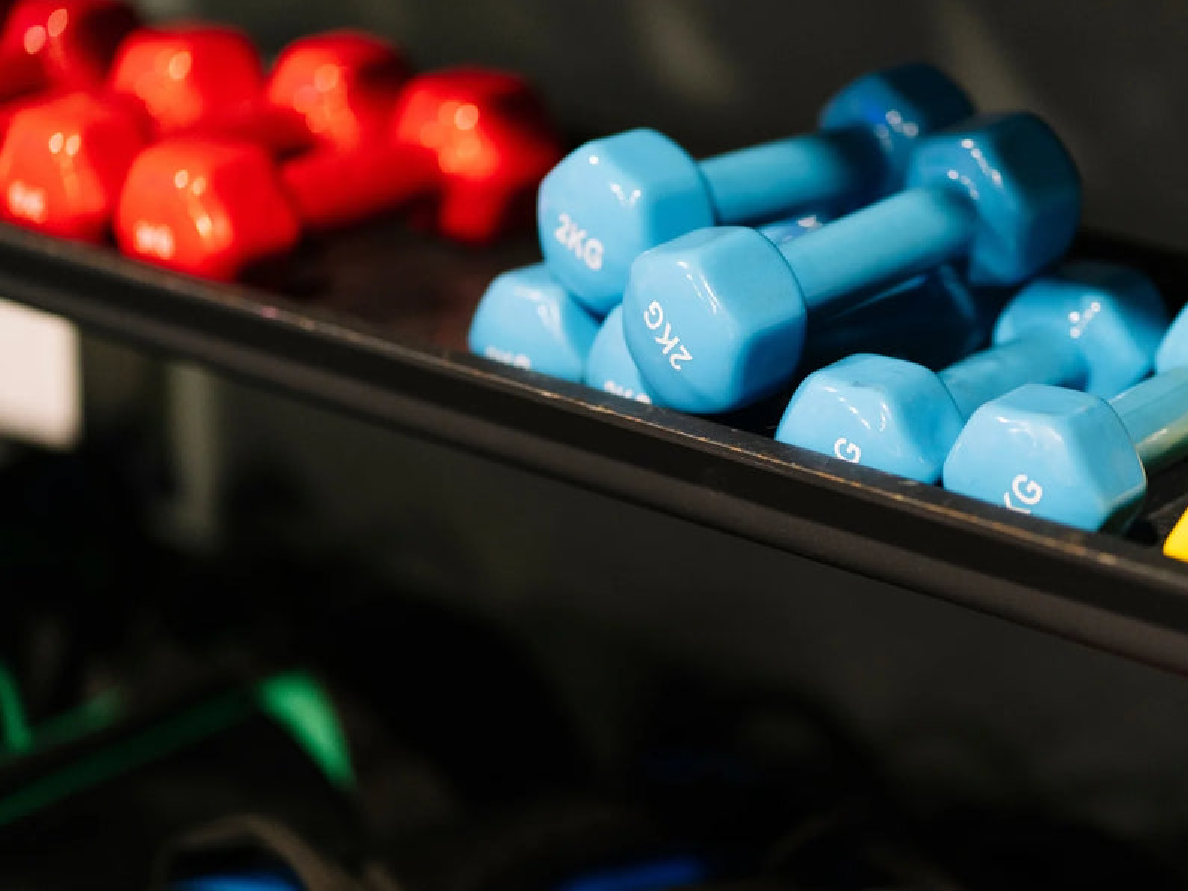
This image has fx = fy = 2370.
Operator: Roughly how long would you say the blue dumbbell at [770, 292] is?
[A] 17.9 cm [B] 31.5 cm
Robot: A
